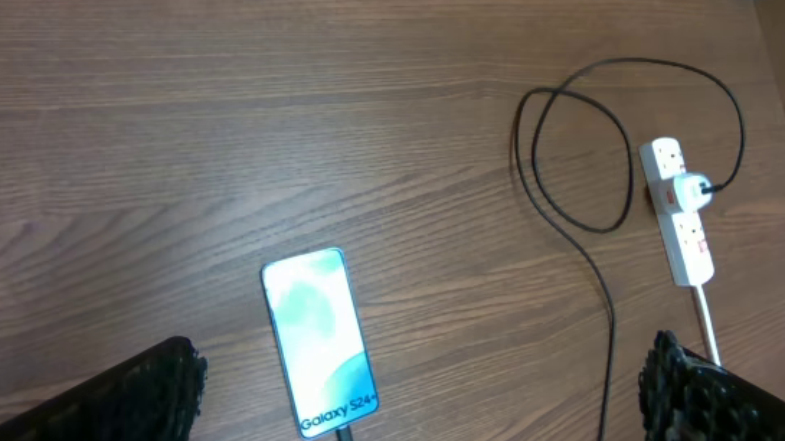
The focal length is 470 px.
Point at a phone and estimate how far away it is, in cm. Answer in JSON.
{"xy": [304, 281], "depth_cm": 43.1}
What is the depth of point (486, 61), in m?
0.578
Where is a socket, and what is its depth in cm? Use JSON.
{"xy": [660, 153], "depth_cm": 64.9}
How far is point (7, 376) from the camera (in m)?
0.336
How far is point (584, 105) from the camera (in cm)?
63.8
